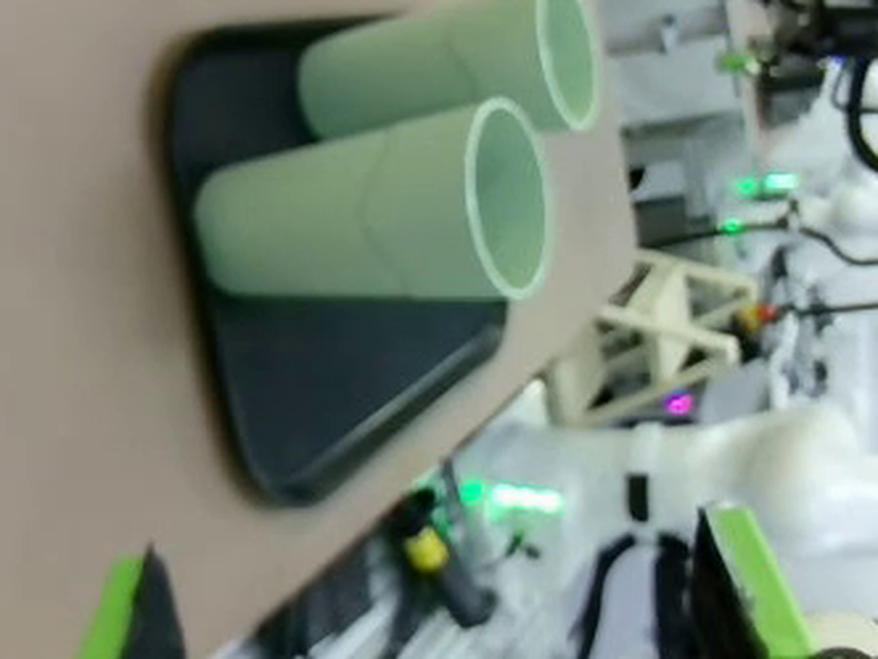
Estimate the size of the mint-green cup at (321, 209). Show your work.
True span ≈ 17.2 cm
Endpoints: (193, 216), (550, 197)
Apparent span = √((550 - 193)² + (216 - 197)²) = 358 px
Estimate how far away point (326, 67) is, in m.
0.548
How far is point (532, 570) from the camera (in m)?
1.011
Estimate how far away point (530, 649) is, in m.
1.107
